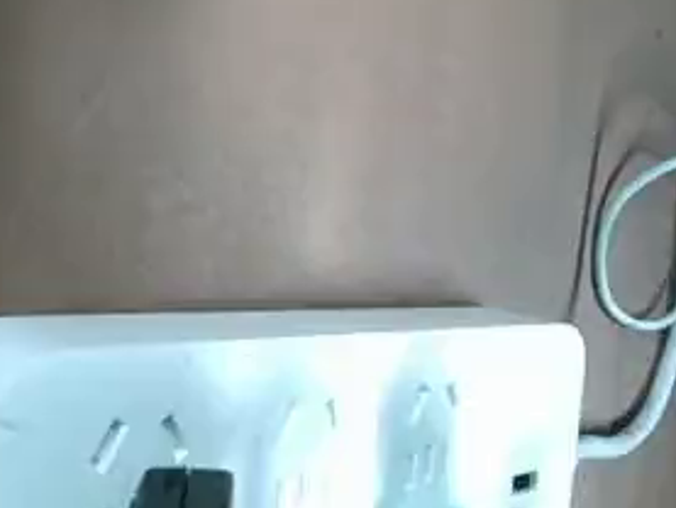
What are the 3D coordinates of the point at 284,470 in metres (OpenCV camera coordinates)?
(-0.011, 0.041, 0.183)

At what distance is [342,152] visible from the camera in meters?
0.229

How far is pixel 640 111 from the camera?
0.348 metres

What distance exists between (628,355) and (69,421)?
263 mm

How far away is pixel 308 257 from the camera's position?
224mm

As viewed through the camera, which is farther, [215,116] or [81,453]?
[215,116]

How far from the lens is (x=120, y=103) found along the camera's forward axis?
179mm

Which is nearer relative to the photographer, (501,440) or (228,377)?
(228,377)

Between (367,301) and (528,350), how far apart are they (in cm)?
4.2

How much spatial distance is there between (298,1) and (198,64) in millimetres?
33

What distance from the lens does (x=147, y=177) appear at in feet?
0.611

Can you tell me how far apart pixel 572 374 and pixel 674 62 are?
0.159 metres

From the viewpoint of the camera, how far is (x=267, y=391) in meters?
0.177

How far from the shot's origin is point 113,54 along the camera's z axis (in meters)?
0.176

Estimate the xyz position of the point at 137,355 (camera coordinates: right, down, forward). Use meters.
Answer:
(-0.033, 0.017, 0.154)

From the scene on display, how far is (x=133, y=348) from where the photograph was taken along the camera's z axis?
154 millimetres

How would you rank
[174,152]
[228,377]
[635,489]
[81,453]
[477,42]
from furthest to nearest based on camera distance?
[635,489], [477,42], [174,152], [228,377], [81,453]

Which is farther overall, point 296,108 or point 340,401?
point 296,108

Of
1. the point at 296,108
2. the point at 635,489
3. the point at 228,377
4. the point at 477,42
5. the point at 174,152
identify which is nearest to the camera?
the point at 228,377

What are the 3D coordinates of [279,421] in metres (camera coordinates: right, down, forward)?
(-0.011, 0.031, 0.180)

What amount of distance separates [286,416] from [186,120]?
0.063 meters

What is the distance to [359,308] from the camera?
0.241 metres

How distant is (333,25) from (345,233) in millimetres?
50
